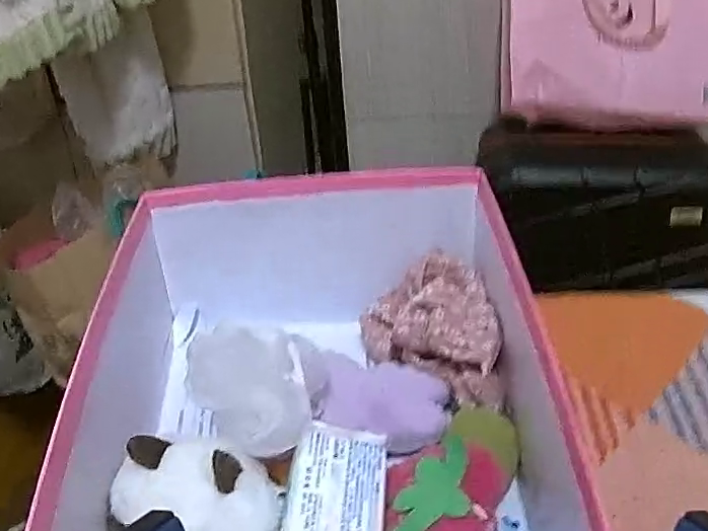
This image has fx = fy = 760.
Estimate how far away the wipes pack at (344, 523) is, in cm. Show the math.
Real size ≈ 4.1 cm
Endpoints: (284, 517), (382, 528)
Apparent size = √((382 - 284)² + (528 - 517)²) = 99 px
Distance = focal length · real size / apparent size = 760 · 4.1 / 99 = 31.5 cm
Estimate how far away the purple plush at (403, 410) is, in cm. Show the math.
Real size ≈ 6.6 cm
Endpoints: (324, 396), (450, 419)
Apparent size = √((450 - 324)² + (419 - 396)²) = 128 px
Distance = focal length · real size / apparent size = 760 · 6.6 / 128 = 39.2 cm
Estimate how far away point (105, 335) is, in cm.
33.8
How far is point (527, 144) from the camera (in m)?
0.989
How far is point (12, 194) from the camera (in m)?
1.244
